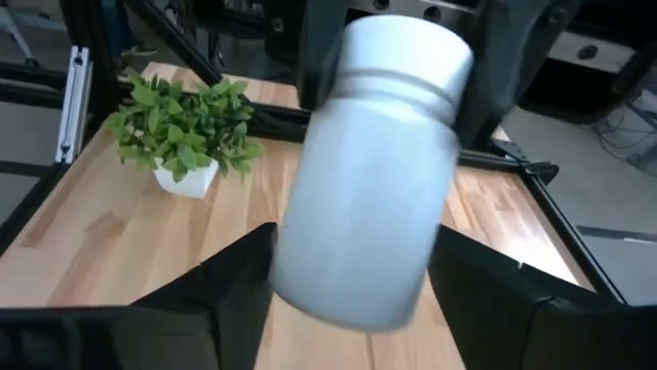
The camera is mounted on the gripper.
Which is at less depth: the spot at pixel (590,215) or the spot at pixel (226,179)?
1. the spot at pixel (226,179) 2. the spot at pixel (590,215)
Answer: 1.
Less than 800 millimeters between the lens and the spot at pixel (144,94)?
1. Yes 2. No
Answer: 1.
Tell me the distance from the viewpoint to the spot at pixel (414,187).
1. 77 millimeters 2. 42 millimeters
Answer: 1.
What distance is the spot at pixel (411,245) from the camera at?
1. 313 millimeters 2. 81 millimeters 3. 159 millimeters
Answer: 2.
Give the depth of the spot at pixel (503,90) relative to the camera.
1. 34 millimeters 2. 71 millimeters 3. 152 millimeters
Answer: 2.
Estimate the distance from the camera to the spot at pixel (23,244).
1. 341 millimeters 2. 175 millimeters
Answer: 1.
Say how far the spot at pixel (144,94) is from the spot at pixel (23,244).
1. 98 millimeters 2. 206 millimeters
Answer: 2.
